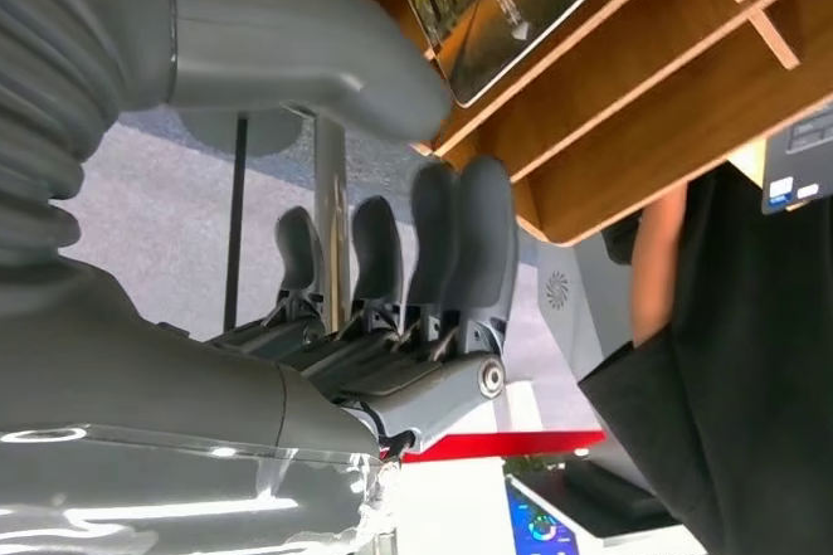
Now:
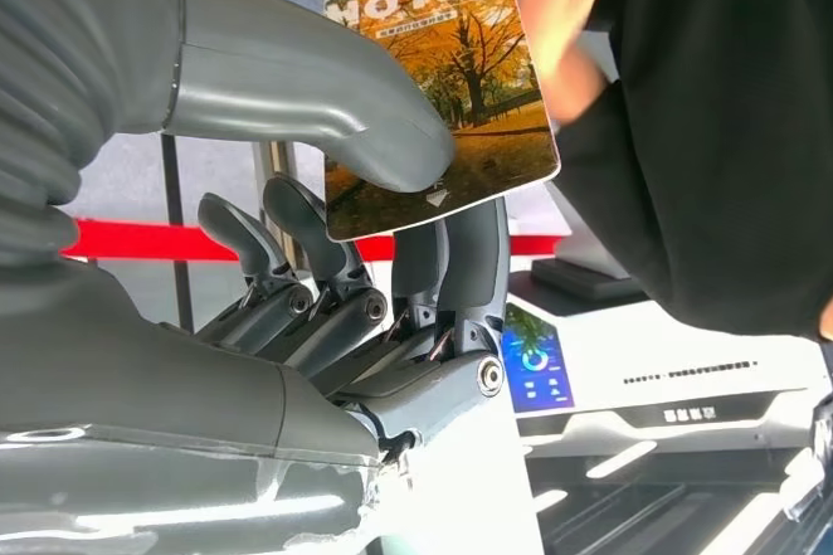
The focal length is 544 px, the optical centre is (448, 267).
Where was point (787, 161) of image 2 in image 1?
[829, 429]
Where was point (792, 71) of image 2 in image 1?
[827, 345]
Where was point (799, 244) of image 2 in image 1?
out of view
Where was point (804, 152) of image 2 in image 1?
out of view
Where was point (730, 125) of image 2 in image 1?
[773, 387]
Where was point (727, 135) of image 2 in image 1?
[771, 396]
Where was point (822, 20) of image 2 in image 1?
out of view
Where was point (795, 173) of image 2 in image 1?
out of view
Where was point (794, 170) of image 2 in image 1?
out of view
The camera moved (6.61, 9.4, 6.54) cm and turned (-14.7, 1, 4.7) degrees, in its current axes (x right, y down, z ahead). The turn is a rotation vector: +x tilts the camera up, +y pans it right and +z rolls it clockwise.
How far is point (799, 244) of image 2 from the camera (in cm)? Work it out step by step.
Match in image 1: out of view, so can't triangulate
Depth ≈ 53.9 cm
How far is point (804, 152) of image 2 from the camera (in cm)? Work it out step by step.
Match in image 1: out of view, so can't triangulate
Depth ≈ 53.5 cm
